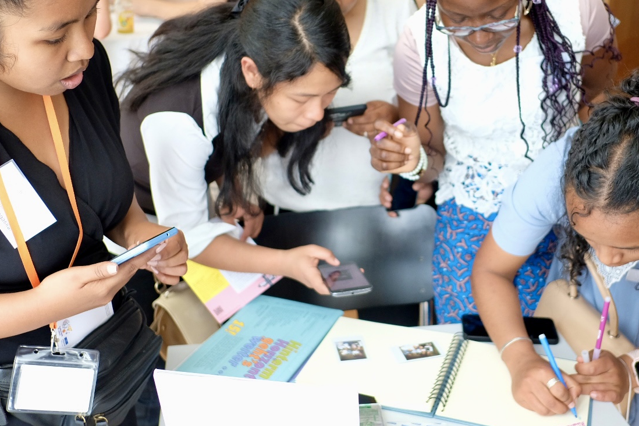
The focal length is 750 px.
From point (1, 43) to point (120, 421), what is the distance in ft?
1.94

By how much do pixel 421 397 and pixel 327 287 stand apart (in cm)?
37

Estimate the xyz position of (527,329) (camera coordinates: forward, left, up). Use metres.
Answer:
(1.55, -0.43, -0.24)

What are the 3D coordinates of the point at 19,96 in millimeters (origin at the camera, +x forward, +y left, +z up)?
(1137, 439, 173)

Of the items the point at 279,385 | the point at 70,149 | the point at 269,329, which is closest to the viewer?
the point at 279,385

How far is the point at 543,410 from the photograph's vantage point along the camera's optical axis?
1.31 m

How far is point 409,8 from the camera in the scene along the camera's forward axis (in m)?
2.27

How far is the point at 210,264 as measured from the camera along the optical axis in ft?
5.75

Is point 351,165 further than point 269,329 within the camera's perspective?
Yes

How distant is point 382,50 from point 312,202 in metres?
0.51

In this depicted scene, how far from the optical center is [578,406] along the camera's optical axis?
4.40 feet

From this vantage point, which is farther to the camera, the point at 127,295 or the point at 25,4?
the point at 127,295

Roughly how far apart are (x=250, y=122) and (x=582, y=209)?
30.0 inches

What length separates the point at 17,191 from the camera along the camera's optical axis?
42.6 inches

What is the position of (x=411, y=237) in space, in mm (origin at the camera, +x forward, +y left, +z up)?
(2010, -248, -64)

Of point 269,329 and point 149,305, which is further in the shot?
point 149,305

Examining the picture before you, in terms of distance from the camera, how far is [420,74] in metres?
1.79

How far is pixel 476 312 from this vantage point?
176 cm

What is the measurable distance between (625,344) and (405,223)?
2.32 feet

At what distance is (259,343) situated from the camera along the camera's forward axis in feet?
5.02

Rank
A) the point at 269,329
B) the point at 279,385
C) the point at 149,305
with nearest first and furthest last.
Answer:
the point at 279,385
the point at 269,329
the point at 149,305

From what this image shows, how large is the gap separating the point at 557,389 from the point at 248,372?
562 millimetres

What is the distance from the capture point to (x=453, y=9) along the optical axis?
1.54 metres
